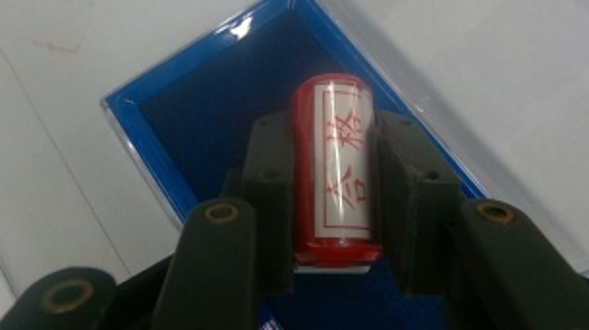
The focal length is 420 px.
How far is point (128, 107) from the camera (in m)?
0.14
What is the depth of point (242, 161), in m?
0.14
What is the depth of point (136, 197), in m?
0.15
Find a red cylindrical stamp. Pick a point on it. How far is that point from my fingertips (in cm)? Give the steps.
Where the fingertips would meet: at (327, 147), depth ≈ 11.2 cm
Red cylindrical stamp: at (333, 114), depth ≈ 9.4 cm
Ahead = object depth − fingertip depth = 9.4 − 11.2 = -1.8 cm
Right of the fingertips ≈ 0.0 cm
Down from the fingertips ≈ -0.8 cm
Distance = √(ahead² + right² + down²) = √((-1.8)² + 0.0² + (-0.8)²) = 2.0 cm
